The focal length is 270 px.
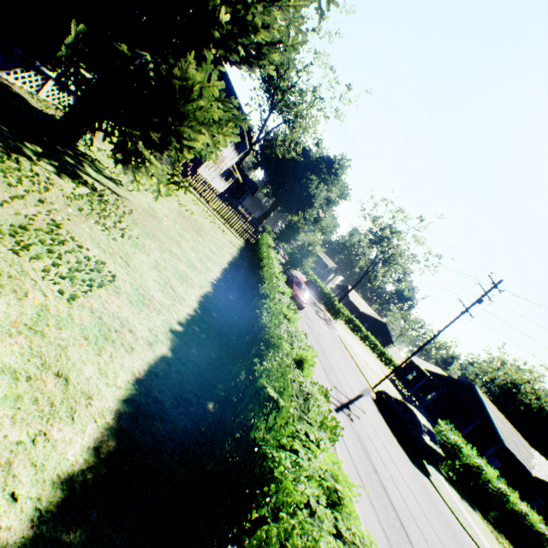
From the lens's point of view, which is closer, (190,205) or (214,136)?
(190,205)

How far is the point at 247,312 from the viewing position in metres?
6.91

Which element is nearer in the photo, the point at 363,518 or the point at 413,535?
the point at 363,518

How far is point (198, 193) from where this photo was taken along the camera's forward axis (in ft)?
80.8

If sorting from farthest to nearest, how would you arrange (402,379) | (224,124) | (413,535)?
(402,379) → (224,124) → (413,535)

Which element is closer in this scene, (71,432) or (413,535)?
(71,432)

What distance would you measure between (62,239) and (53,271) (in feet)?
3.24

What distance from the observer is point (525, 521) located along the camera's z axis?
19906 mm

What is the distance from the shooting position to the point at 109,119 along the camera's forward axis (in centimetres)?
853

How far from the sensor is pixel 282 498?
212 cm

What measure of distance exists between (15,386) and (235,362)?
9.71 feet

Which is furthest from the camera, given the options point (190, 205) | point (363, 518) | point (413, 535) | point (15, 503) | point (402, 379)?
point (402, 379)

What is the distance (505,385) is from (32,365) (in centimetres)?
6757

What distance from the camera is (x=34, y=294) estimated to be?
373cm

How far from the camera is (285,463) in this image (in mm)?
2275

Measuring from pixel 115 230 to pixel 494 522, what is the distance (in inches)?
1142

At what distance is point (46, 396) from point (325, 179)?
235 feet

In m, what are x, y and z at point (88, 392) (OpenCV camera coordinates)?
(-2.24, 1.43, 3.30)

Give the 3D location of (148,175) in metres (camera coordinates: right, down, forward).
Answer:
(-3.98, -3.14, 8.70)

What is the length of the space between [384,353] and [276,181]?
43380 mm

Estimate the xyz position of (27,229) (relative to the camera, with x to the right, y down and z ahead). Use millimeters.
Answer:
(-4025, -735, 4480)

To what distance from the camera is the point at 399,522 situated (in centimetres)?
730

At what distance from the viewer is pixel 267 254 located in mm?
14938
